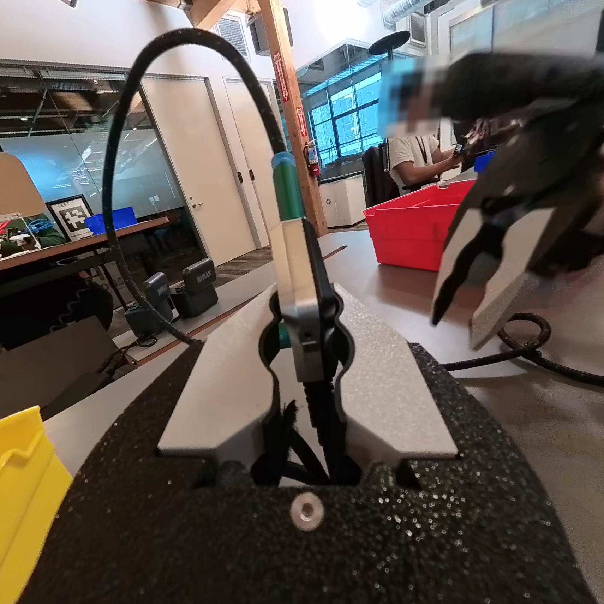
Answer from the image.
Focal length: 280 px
From the lens, the spot at (285, 76) is about 3.32 metres away.
Looking at the spot at (264, 465) and the spot at (201, 229), what sits nearer the lens is the spot at (264, 465).
From the camera's viewpoint, the closer of the spot at (33, 64) and the spot at (146, 83) is the spot at (33, 64).
In this image, the depth of the spot at (72, 189) is roughly 3.08 metres.
In this image, the depth of the spot at (71, 102) is roughly 3.05 metres.
